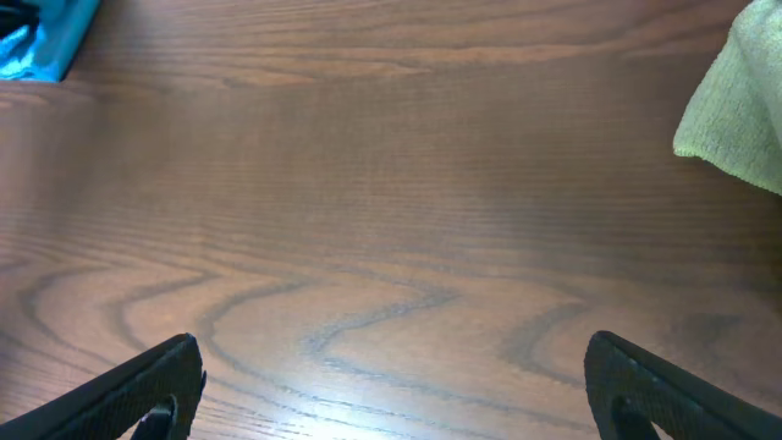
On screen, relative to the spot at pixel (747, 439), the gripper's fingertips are higher.
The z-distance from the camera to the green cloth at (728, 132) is 23.8 cm.
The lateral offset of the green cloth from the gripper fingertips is 20.6 cm to the right.
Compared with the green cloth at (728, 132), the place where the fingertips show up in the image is lower.
